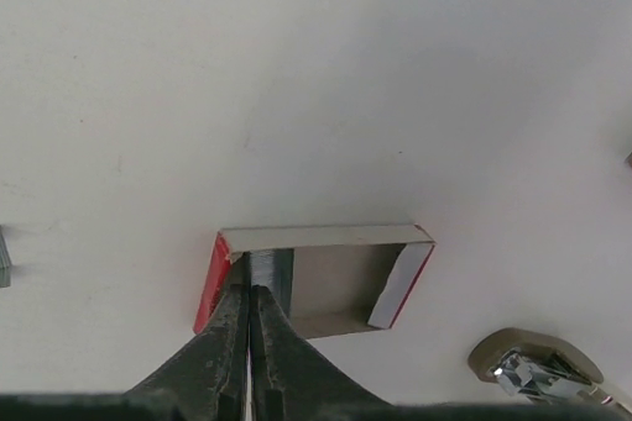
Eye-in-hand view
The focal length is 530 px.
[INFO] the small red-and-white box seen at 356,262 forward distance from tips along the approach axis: 0.6 inches.
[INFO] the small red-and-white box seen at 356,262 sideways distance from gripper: Right by 1.3 inches.
